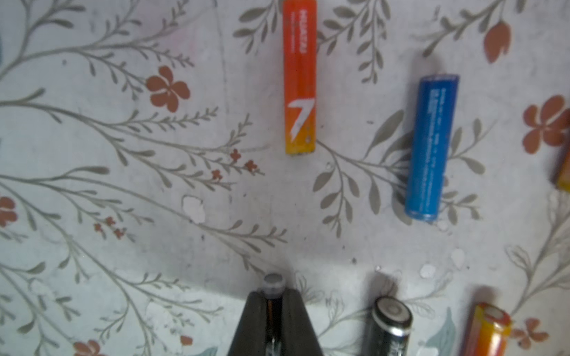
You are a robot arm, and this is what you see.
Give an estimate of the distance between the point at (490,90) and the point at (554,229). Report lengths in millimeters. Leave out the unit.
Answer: 53
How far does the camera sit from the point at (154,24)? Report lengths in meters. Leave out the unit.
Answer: 0.074
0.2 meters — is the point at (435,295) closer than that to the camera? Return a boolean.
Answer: true
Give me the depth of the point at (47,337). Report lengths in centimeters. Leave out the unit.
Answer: 11.2
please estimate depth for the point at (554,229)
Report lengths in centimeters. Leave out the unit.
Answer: 8.5
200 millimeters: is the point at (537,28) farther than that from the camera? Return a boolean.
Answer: false
